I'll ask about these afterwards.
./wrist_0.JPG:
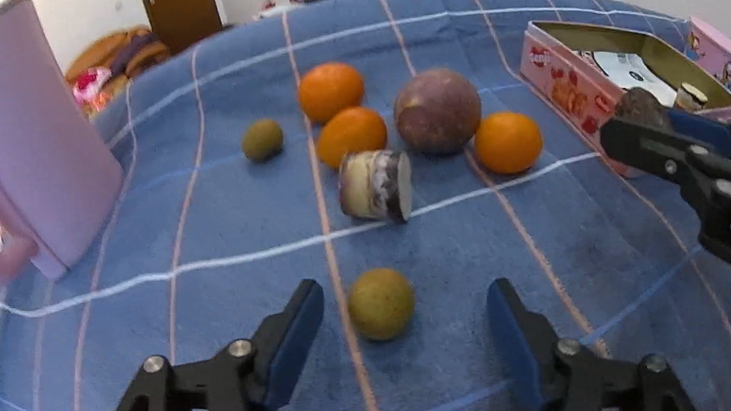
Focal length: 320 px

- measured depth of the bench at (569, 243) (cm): 13.9
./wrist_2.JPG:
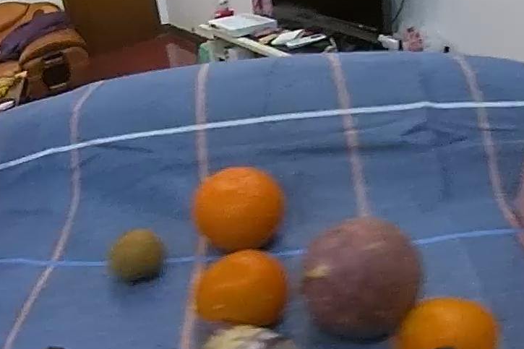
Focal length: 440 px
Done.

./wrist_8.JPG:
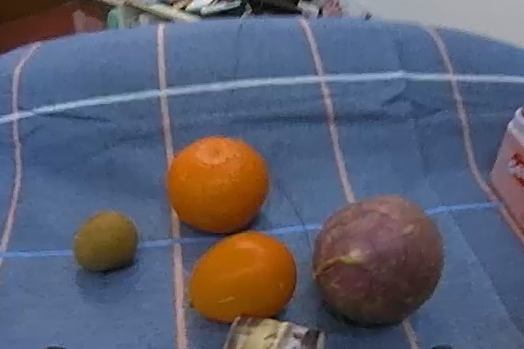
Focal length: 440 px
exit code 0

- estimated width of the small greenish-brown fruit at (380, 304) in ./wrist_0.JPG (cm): 2.5
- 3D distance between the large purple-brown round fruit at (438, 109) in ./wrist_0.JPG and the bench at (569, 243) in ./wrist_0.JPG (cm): 9.4
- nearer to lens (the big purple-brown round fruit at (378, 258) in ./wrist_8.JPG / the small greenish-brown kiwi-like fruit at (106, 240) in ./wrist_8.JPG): big purple-brown round fruit
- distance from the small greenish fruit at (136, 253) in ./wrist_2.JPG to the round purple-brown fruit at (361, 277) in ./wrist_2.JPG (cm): 11.4
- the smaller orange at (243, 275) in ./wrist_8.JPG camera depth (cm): 15.8
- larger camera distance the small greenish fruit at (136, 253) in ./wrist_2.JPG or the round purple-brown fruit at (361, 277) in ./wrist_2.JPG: small greenish fruit
